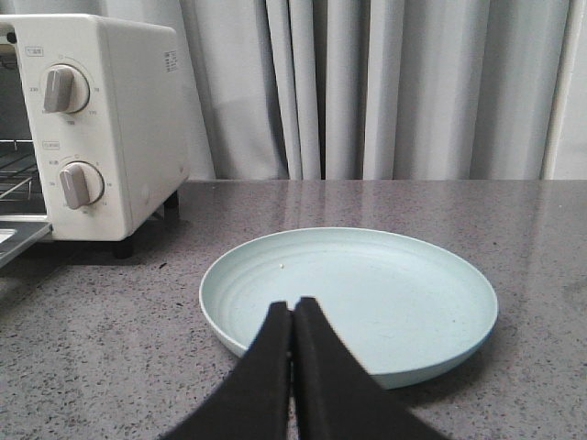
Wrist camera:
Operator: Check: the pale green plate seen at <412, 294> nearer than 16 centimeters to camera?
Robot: No
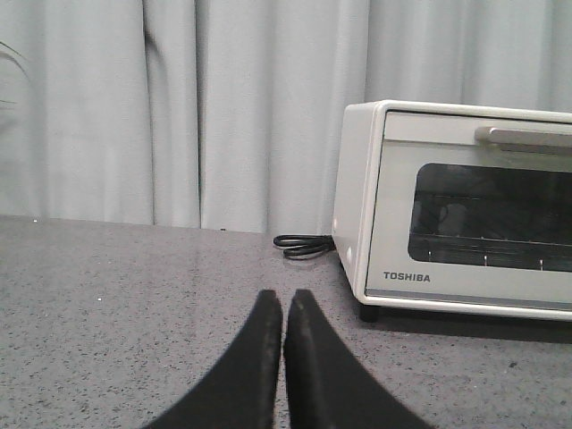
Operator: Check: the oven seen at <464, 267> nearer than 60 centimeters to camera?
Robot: Yes
